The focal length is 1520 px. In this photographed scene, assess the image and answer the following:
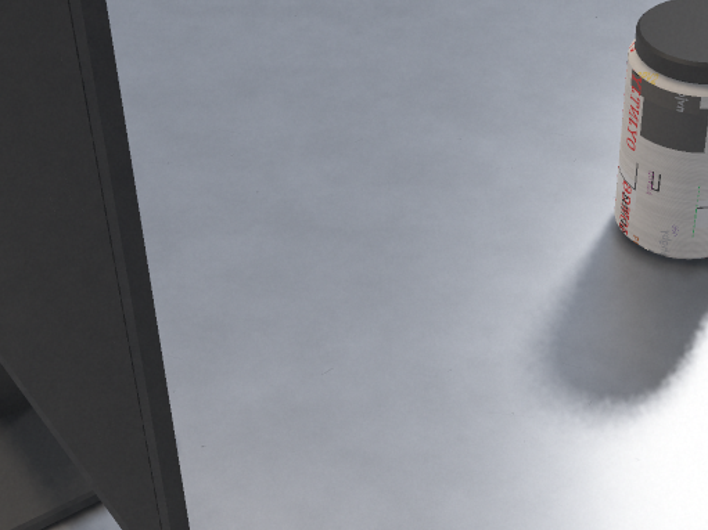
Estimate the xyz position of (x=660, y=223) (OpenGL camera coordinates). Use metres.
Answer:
(0.192, 0.026, -0.952)

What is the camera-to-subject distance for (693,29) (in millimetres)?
906

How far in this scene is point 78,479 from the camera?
2.713 ft

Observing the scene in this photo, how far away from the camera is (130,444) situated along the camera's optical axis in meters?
0.590

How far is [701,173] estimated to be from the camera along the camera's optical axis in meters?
0.919

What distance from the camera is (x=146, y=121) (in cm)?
111.8

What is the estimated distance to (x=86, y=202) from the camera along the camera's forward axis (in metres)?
0.516

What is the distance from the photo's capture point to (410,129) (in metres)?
1.096

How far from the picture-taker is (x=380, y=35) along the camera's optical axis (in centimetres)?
120.2

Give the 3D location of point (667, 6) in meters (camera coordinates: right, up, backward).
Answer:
(0.192, 0.159, -0.929)

